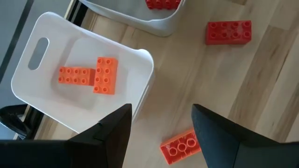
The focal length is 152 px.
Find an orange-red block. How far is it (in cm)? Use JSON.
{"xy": [181, 147], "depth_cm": 23.6}
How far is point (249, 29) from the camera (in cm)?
22.4
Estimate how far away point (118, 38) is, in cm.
28.3
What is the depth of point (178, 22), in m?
0.248
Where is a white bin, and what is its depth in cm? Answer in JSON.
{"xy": [44, 112], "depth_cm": 21.5}
